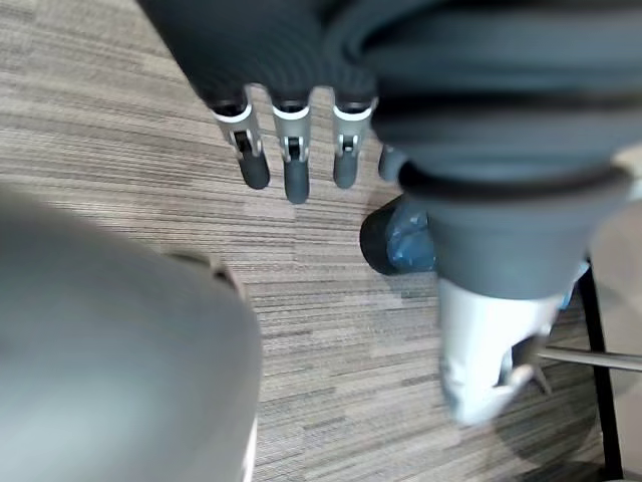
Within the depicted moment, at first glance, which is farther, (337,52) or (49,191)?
(49,191)

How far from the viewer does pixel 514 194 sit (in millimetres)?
78

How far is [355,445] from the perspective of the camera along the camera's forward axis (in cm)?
63.8

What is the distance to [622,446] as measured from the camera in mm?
914

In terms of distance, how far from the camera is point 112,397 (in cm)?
6.5

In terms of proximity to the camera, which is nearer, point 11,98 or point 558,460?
point 11,98

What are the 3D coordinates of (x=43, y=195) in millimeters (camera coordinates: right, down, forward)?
(-445, -85, 467)

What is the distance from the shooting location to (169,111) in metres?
0.572

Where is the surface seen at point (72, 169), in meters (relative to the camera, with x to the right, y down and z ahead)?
(-0.418, -0.131, 0.490)

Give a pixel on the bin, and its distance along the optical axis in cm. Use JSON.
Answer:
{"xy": [399, 243], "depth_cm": 62.4}

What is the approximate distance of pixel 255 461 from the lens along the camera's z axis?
546 millimetres

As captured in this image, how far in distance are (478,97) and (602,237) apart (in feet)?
4.285

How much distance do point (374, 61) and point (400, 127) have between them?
0.015 meters

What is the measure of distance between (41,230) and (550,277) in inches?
5.35

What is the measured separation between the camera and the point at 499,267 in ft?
0.314

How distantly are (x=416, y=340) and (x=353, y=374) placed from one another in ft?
0.638

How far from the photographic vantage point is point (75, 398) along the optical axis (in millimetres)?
60

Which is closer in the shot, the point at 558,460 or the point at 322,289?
the point at 322,289
